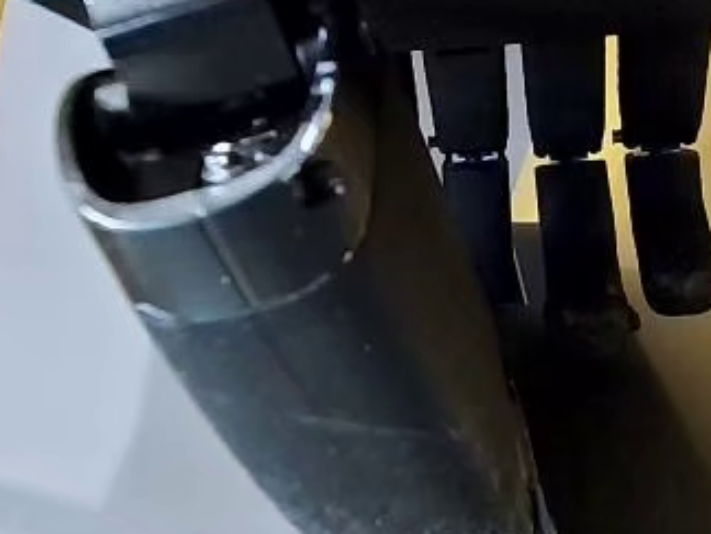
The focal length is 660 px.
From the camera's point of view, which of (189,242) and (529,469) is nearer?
(189,242)

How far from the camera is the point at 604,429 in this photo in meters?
0.102

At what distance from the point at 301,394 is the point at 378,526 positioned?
0.022 m

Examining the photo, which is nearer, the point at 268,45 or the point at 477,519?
the point at 268,45

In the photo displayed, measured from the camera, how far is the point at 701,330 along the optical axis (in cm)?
15.0

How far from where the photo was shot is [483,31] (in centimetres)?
6.9

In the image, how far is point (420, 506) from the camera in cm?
7.6

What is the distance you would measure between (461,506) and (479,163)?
0.080m

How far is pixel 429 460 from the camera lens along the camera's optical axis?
0.235ft

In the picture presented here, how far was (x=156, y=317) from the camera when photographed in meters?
0.063

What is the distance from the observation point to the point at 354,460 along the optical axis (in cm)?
7.1

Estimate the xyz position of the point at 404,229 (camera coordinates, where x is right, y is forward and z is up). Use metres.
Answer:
(0.005, 0.064, 0.004)

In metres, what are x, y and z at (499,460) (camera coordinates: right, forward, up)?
(0.016, 0.076, -0.022)

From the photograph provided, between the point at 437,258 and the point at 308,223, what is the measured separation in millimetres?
17

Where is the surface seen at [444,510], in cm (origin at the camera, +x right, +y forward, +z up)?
(1.0, 7.6, -2.7)

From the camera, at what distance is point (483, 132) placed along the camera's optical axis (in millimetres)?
137

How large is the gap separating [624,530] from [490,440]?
0.035 metres

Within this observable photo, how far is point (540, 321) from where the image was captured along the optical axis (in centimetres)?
12.2

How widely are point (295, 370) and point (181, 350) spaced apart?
10 millimetres

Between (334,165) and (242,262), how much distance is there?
0.44 inches
